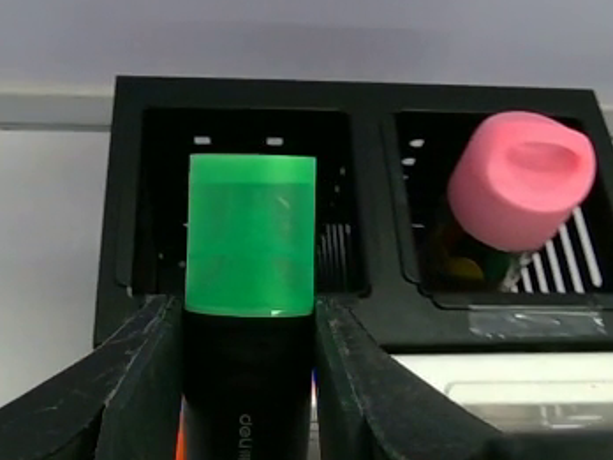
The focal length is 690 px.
Is the green cap located at (251, 261) more in the foreground than the pink-capped stubby marker located at (518, 182)? True or false?

True

From where this photo was taken, how far away is the point at (177, 321)? A rough figure will do.

0.14 m

Determine whether the desk organizer located at (374, 217) is located at a distance greater than 0.1 m from the camera. True or false?

True

Could you estimate how far the point at (444, 370) is from the camera? A rough figure will do.

0.21 m

What depth does the camera see the point at (298, 277) at? A rough figure will do.

0.13 m

